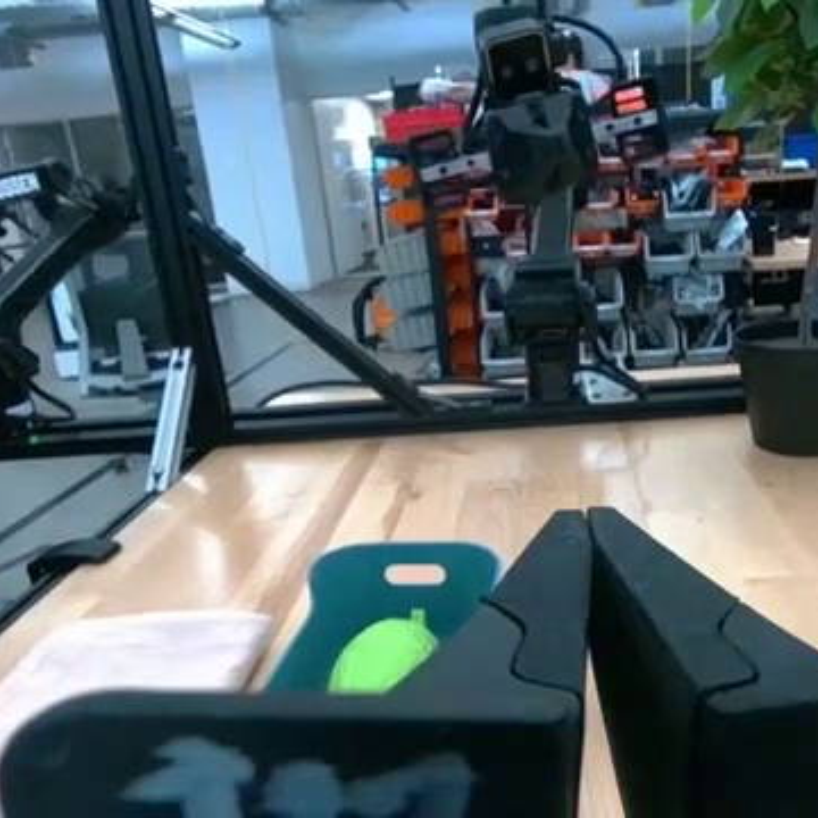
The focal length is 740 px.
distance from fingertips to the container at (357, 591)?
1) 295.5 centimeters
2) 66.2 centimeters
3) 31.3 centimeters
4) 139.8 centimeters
3

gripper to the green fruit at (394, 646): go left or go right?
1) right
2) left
2

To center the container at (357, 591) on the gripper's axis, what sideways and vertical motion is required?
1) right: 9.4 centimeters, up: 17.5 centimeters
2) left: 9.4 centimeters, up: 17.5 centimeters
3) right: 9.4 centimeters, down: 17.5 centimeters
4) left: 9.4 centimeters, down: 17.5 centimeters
4

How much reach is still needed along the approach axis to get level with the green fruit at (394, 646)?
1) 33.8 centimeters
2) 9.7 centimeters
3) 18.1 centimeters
3

